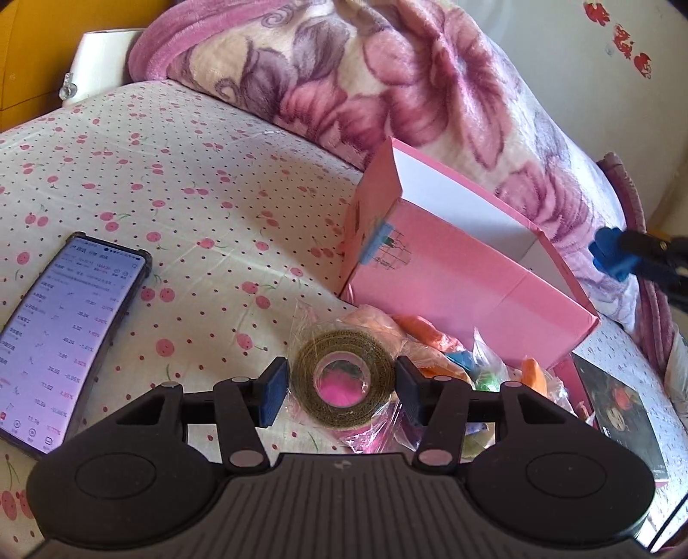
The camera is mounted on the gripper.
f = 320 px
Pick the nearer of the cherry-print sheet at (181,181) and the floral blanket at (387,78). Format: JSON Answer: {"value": "cherry-print sheet"}
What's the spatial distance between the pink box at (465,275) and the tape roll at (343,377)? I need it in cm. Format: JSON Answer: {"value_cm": 15.6}
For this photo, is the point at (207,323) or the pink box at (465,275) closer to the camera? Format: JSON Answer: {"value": "point at (207,323)"}
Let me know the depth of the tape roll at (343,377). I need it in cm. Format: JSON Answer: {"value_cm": 13.7}
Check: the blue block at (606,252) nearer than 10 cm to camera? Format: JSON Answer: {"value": false}
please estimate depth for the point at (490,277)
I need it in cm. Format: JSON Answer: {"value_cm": 24.5}
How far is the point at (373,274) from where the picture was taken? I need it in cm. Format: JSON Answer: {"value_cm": 25.7}
